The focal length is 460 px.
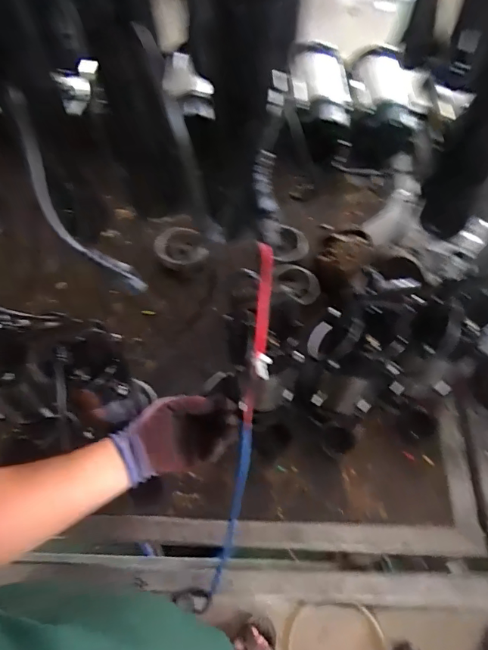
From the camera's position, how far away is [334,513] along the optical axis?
28.20 inches

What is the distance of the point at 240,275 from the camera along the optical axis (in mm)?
531

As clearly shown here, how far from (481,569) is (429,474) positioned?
0.150 metres

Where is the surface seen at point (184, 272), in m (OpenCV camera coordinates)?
(-0.112, -0.100, 0.881)

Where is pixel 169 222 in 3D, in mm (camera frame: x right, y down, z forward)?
(-151, -205, 937)

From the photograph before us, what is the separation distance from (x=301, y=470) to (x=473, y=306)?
36.1 cm

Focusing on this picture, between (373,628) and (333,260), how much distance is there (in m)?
1.007

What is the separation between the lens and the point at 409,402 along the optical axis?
745 millimetres

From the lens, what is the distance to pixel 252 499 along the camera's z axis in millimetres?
758

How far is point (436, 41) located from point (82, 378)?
0.654 meters

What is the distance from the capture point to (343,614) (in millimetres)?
1241

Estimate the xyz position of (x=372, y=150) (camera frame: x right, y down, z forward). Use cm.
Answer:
(29.2, -39.5, 105.5)

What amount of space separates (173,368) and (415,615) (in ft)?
3.580

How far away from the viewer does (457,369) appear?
77.0 centimetres

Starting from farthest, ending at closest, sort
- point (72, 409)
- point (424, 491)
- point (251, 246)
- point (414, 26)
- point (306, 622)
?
1. point (306, 622)
2. point (251, 246)
3. point (424, 491)
4. point (414, 26)
5. point (72, 409)

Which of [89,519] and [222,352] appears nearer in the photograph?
[89,519]

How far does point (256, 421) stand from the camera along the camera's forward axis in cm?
70.1

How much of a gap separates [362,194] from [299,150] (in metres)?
0.169

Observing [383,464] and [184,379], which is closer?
[383,464]

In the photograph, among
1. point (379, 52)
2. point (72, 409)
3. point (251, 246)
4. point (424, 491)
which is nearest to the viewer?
point (72, 409)

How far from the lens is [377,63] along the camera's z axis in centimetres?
107.4

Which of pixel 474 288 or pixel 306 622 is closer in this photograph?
pixel 474 288

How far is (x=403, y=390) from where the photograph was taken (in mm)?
714
